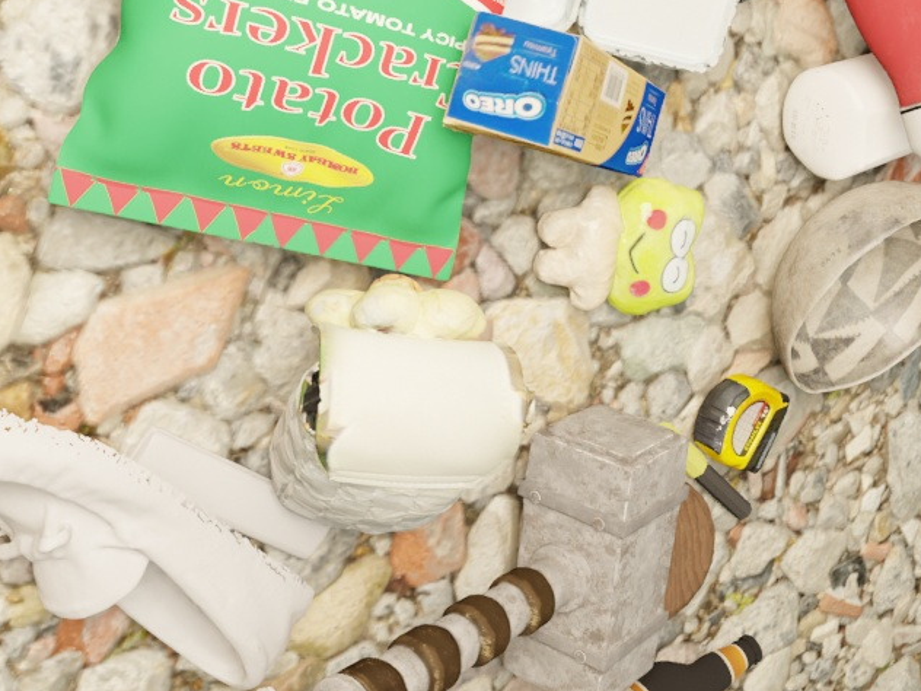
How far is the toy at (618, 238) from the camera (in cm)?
83.3
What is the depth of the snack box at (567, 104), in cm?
70.2
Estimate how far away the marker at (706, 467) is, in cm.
95.7
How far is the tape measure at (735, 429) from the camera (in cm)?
94.7
